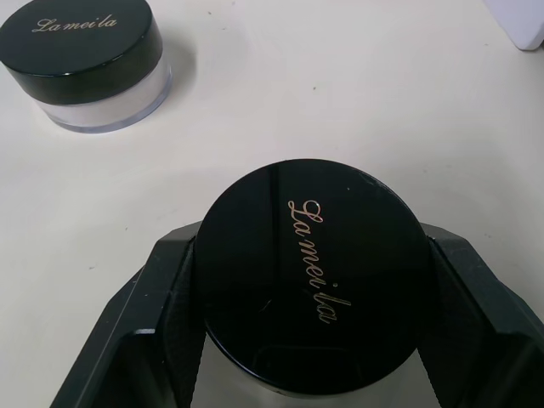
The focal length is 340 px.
**Question:** Say how far the spot at (246, 57) is from the spot at (249, 241). [centimeters]
**Answer:** 11.3 cm

**Question:** Guess how far the spot at (460, 277) is from the lens. [centimeters]
**Answer:** 6.3 cm

**Question:** How far apart, point to point, are the spot at (331, 87) and the spot at (193, 287) (centimeters)?
**Answer:** 10.7 cm

**Question:** So how far away from us is the spot at (136, 112) in this picture (centimeters)?
**Answer:** 13.1 cm

**Question:** Kindly provide the distance between the spot at (136, 112) and the spot at (460, 277). [centimeters]
**Answer:** 12.3 cm

